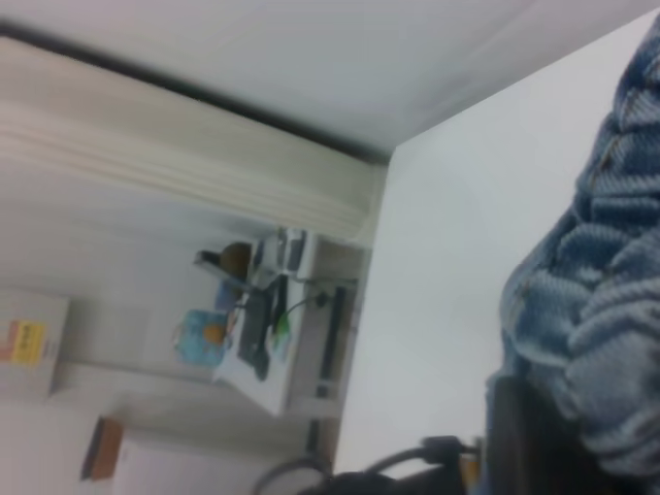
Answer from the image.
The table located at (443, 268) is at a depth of 71 centimeters.
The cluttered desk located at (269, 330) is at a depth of 184 centimeters.
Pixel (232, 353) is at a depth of 235 centimeters.
